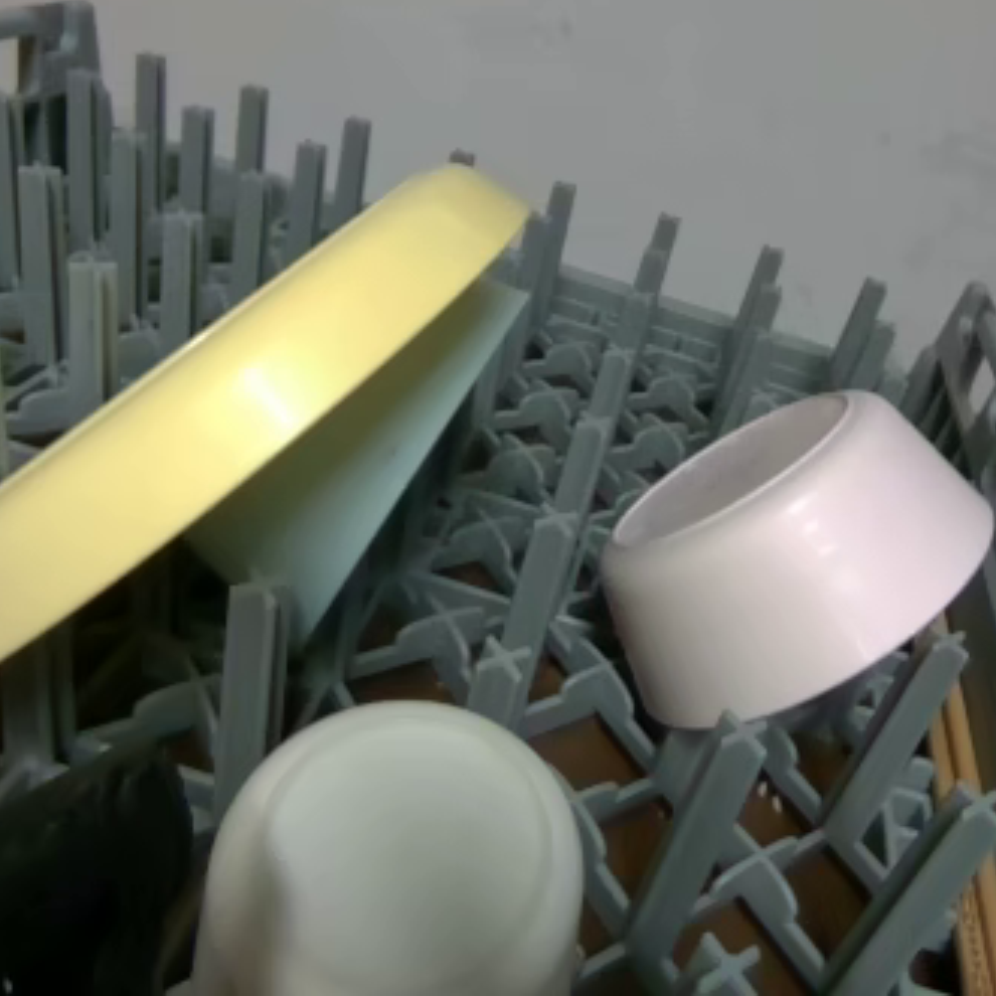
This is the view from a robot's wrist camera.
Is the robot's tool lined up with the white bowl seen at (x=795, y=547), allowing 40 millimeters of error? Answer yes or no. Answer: no
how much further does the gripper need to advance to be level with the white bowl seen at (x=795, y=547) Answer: 139 millimeters
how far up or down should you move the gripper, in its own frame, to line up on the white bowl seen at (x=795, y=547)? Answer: down: 56 millimeters
